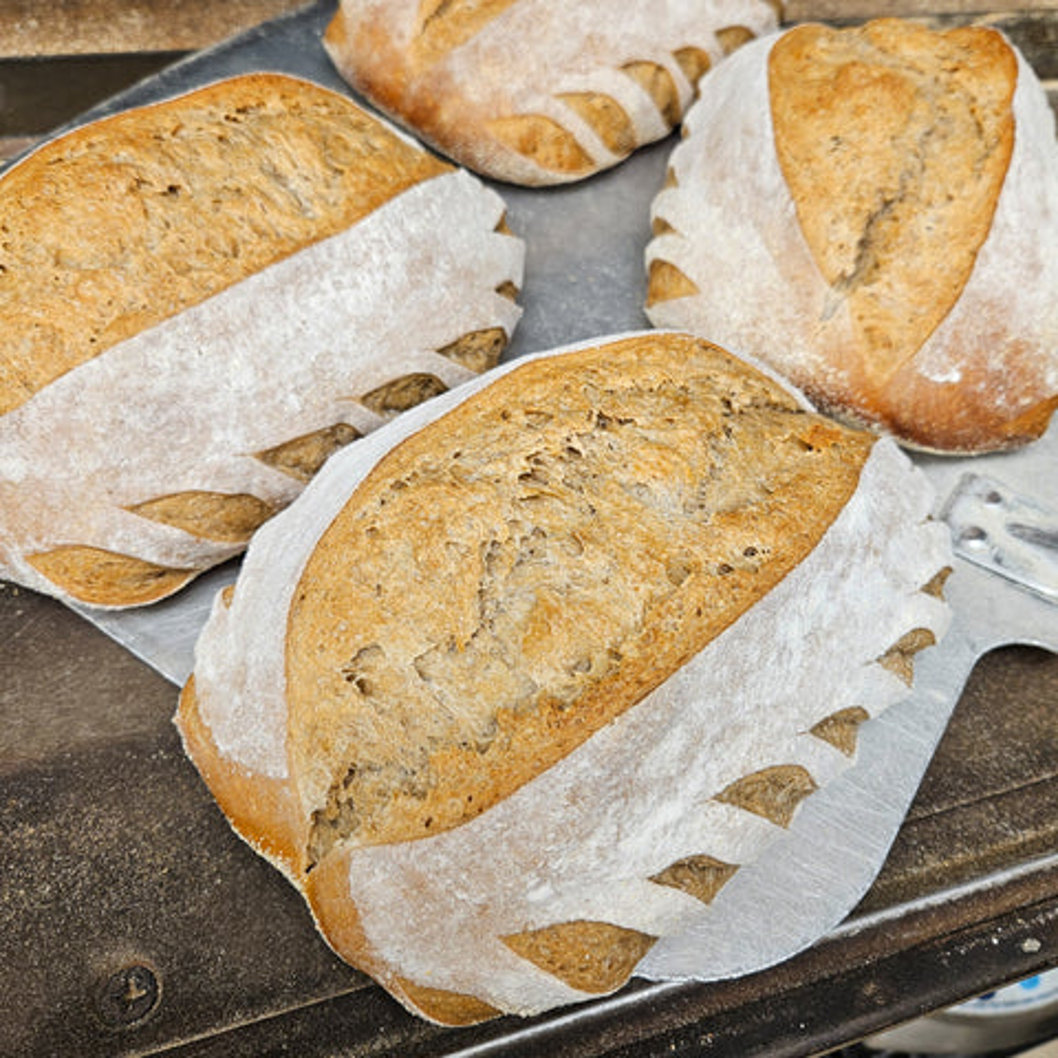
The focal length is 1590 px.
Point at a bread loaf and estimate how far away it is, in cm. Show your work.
Location: (560, 664)
Opposite edges: (270, 856), (891, 446)
Size in pixels = √((891 - 270)² + (856 - 446)²) = 744 px
Physical size ≈ 24.0 cm
Distance = focal length × physical size / size in pixels = 1590 × 24.0 / 744 = 51.3 cm
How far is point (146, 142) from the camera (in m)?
0.59
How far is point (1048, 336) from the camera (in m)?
0.61
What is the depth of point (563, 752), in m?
0.49
